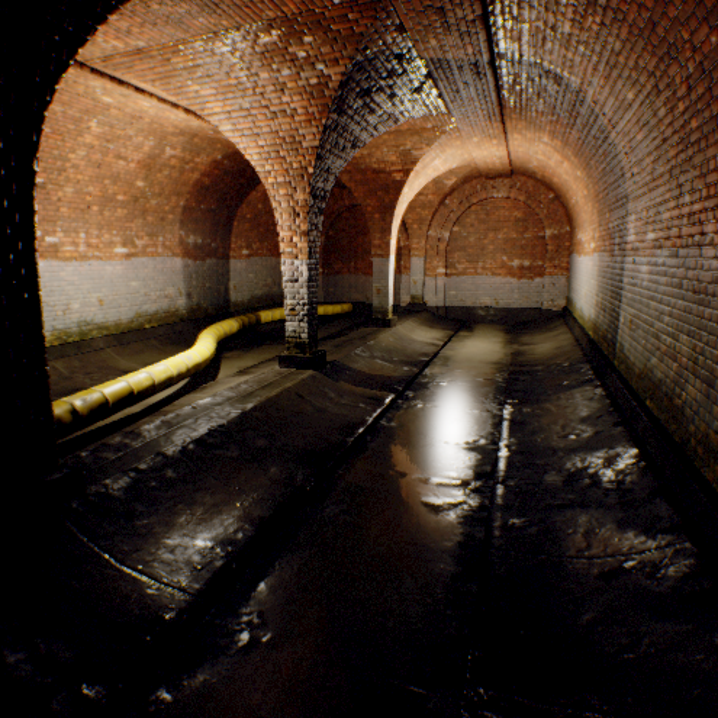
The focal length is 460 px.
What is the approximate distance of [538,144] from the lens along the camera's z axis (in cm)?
1001

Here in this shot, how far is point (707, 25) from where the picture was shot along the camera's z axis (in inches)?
122

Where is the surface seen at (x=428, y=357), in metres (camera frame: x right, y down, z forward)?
(1.53, -0.03, 10.44)

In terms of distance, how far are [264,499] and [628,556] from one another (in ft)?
9.42

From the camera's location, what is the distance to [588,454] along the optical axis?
499 centimetres

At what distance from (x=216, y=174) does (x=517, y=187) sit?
9338mm

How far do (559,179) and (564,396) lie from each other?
23.7 ft

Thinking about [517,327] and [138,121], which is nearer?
[138,121]

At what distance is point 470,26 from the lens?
16.6 ft

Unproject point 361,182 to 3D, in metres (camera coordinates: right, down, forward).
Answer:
(0.05, -4.31, 11.29)

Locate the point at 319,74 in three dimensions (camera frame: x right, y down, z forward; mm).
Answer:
(-496, -3529, 5715)

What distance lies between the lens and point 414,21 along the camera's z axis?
489 cm

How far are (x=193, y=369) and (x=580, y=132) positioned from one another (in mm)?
7249

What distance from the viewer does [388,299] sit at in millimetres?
12284

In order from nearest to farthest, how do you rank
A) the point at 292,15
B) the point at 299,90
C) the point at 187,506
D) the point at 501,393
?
the point at 187,506
the point at 292,15
the point at 299,90
the point at 501,393

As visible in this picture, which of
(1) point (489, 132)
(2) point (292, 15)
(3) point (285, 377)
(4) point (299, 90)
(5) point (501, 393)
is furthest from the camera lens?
(1) point (489, 132)

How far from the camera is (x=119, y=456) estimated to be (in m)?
4.31

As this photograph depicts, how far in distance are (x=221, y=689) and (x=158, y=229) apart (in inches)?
413

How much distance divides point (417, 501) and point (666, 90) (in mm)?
4234

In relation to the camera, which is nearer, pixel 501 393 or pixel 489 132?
pixel 501 393

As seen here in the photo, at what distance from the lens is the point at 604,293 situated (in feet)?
27.3

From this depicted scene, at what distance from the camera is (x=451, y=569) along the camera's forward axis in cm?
357

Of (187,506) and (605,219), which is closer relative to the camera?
(187,506)
